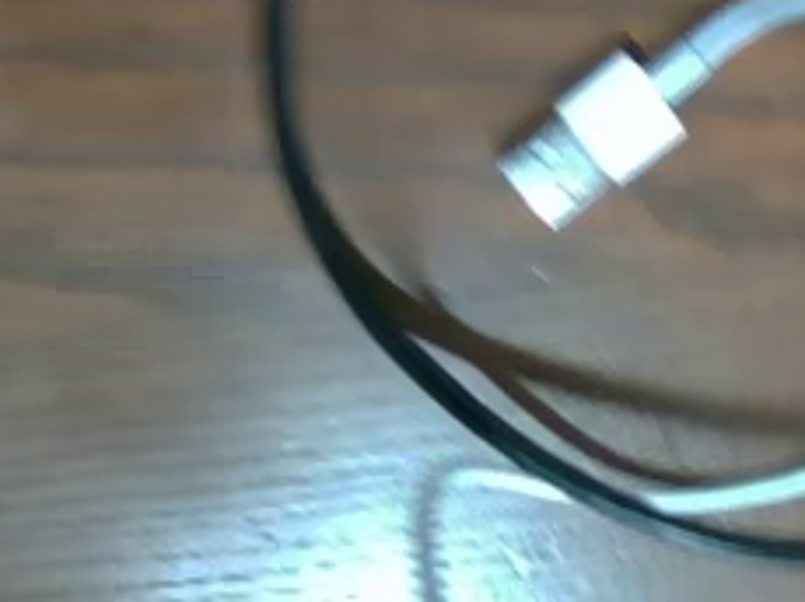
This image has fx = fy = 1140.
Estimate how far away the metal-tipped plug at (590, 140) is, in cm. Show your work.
Physical size ≈ 2.7 cm
Opposite edges: (520, 195), (658, 88)
Size in pixels = sqrt((658 - 520)^2 + (195 - 88)^2) = 175 px
Distance = focal length * physical size / size in pixels = 1140 * 2.7 / 175 = 17.6 cm
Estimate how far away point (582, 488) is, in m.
0.199
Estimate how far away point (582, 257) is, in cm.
18.5
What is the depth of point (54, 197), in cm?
16.9
